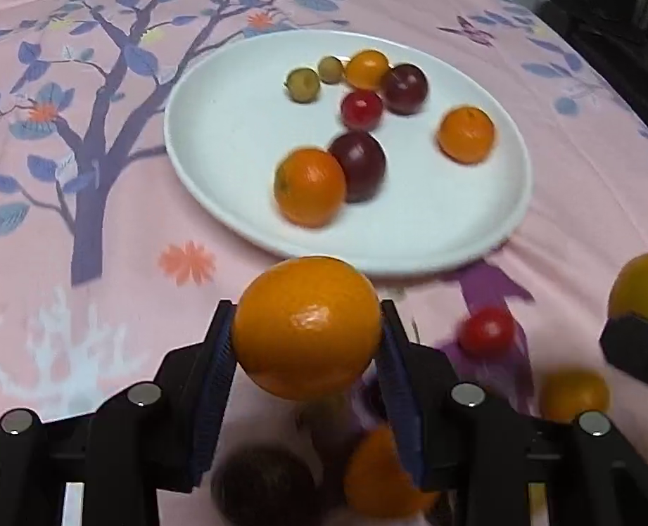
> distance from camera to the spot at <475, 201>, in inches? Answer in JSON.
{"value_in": 11}
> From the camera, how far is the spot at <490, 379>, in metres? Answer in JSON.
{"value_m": 0.22}
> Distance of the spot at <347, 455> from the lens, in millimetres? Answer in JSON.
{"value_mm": 188}
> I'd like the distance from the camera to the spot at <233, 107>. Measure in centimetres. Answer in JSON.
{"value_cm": 31}
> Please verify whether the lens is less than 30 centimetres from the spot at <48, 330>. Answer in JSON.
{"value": true}
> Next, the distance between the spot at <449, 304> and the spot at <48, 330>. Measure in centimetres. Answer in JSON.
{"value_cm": 22}
